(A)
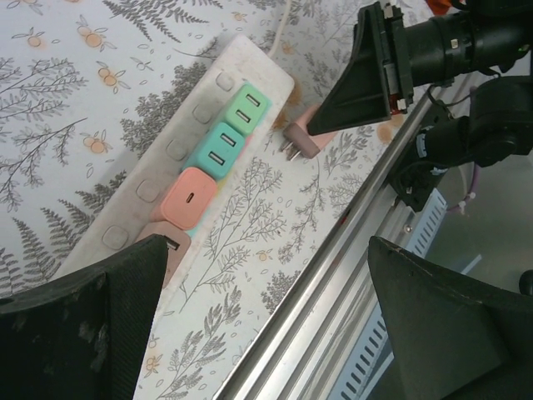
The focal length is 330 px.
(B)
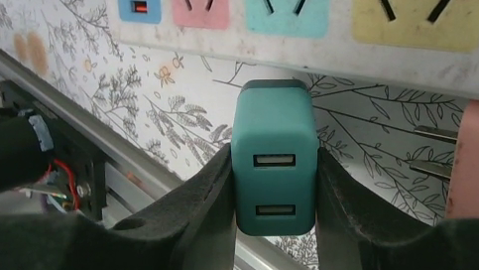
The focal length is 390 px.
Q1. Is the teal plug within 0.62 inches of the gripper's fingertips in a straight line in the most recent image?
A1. No.

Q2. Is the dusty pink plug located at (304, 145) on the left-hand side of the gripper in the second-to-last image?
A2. No.

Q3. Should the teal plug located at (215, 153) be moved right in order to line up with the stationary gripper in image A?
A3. Yes.

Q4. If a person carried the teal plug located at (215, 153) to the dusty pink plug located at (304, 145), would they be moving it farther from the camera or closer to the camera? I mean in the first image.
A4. Farther.

